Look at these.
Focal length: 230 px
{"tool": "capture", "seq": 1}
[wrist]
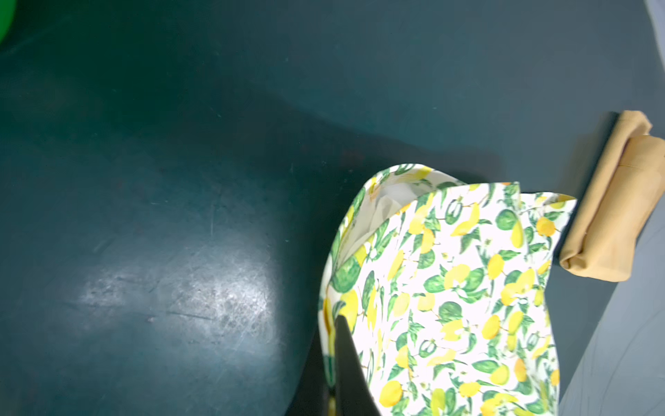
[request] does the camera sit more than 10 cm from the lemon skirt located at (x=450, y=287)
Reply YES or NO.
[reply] YES
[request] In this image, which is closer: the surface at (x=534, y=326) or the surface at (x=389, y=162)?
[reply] surface at (x=389, y=162)
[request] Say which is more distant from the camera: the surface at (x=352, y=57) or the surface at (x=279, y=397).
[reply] surface at (x=279, y=397)
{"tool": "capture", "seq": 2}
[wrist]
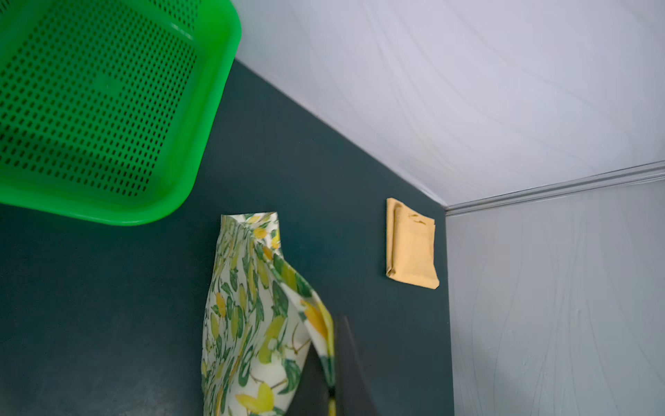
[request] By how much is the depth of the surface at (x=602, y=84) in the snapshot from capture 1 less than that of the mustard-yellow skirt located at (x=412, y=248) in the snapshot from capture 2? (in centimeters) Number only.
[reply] 39.1
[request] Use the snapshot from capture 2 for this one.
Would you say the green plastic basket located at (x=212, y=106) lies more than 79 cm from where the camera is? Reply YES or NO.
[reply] NO
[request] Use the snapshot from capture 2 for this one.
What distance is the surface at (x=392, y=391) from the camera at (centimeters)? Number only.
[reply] 54.9
